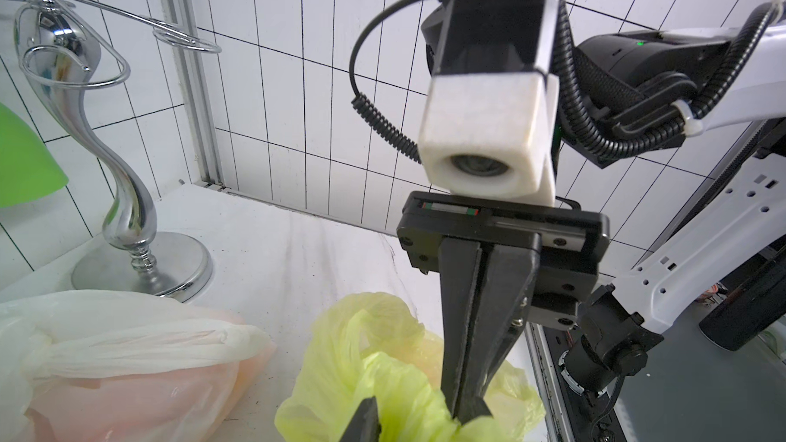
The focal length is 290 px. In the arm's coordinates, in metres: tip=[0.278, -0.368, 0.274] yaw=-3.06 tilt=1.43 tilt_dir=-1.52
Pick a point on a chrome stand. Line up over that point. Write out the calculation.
Chrome stand: at (127, 200)
Going straight down, the gripper lands: below the image
Gap right in the image ≈ -0.327 m
Gap up in the image ≈ 0.262 m
Image right, in the arm's axes = (cos(yaw), sin(yaw)) = (cos(-3.06), sin(-3.06)) = (-0.997, -0.082)
Image up, in the arm's axes = (-sin(yaw), cos(yaw)) = (0.082, -0.997)
Move = gap right × image right + gap up × image up = -0.327 × (-0.997, -0.082) + 0.262 × (0.082, -0.997) = (0.348, -0.234) m
New position = tip + move = (0.278, -0.368) + (0.348, -0.234) = (0.626, -0.602) m
Distance to move = √(0.348² + (-0.234)²) = 0.419 m
Lined up already (within 0.02 m)? 0.419 ≥ 0.02, so no
